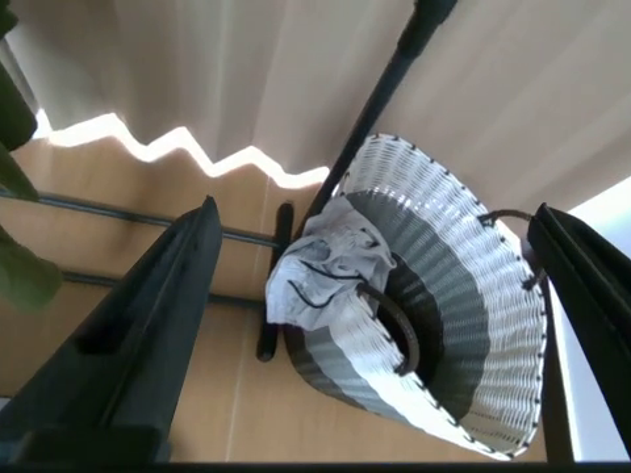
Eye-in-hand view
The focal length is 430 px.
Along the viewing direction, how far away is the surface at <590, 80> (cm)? Approx. 81.6 cm
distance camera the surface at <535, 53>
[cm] Approx. 77.2 cm
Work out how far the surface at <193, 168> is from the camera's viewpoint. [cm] Approx. 108.3 cm
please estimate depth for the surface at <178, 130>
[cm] Approx. 102.3 cm
